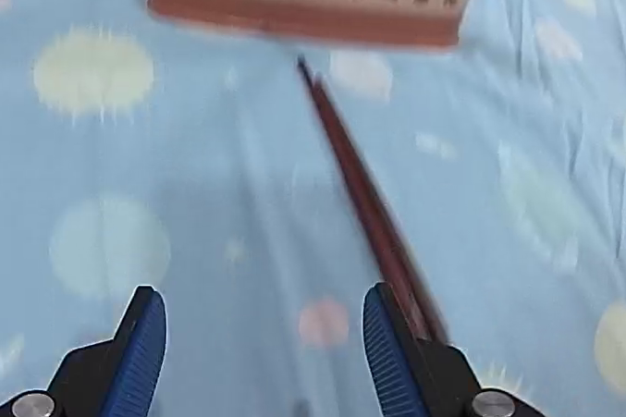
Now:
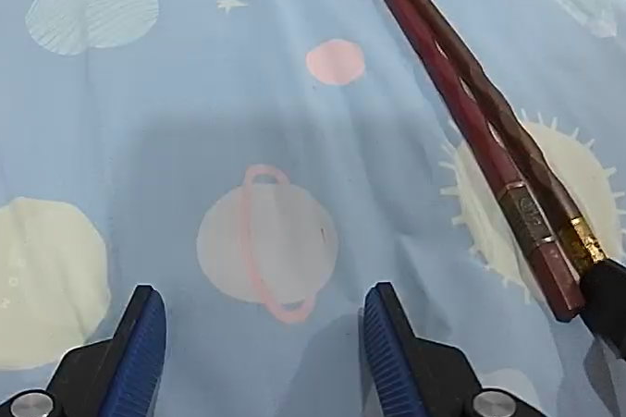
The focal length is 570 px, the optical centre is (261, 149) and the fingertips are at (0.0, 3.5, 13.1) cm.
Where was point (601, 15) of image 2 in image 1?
[565, 246]
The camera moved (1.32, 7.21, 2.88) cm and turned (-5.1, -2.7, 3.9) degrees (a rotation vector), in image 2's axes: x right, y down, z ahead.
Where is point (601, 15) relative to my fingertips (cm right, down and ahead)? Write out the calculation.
Match in image 1: (565, 246)
Lens distortion: too large to triangulate
Depth ≈ 20.7 cm
Right of the camera ≈ 14.5 cm
Down from the camera ≈ -5.7 cm
Offset = (right, down, depth) - fingertips = (14.5, -5.7, 20.7) - (0.0, 3.5, 13.1) = (14.5, -9.2, 7.6) cm
Is that point where the fingertips would close? no
